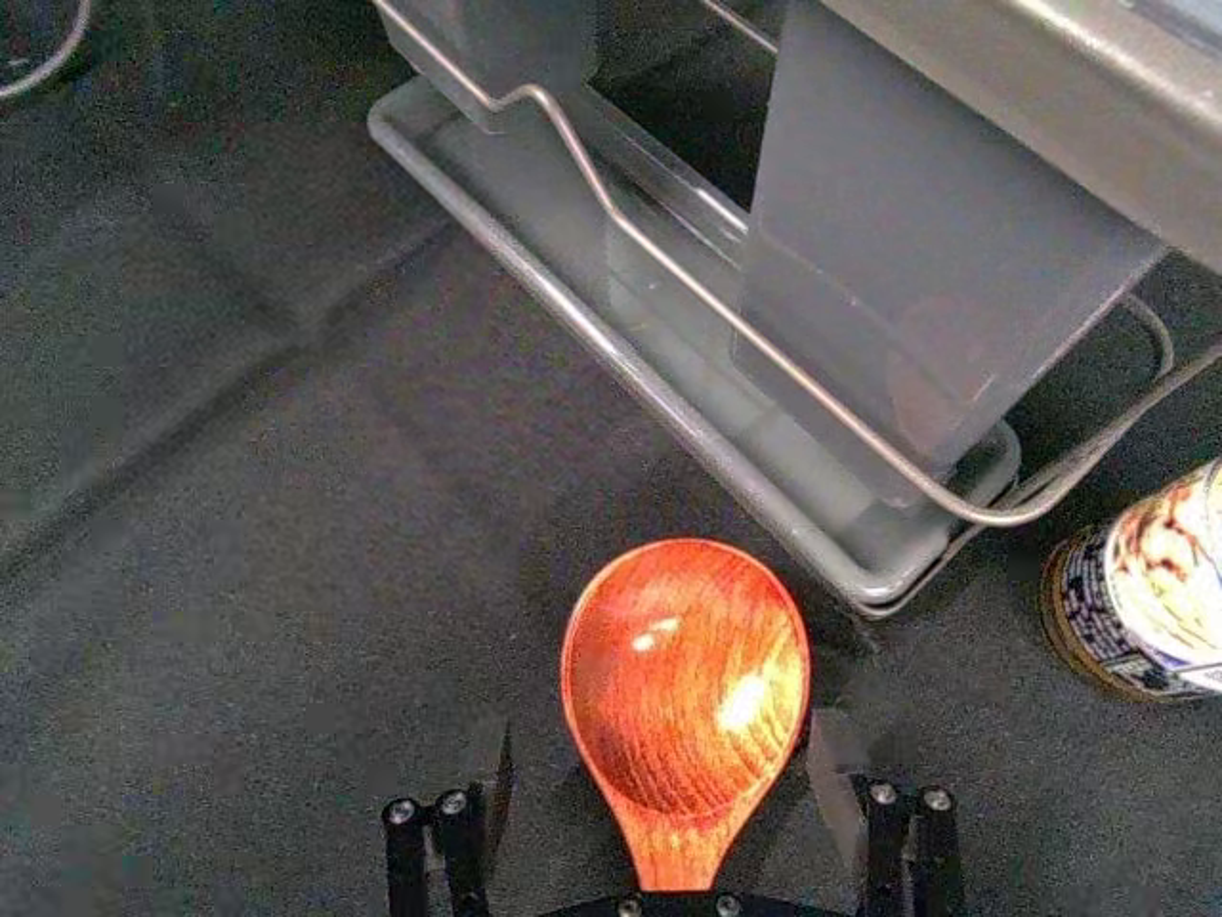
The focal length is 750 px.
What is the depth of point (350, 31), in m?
0.298
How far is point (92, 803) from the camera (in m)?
0.204
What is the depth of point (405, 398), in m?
0.237
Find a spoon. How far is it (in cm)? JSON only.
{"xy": [684, 660], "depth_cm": 19.2}
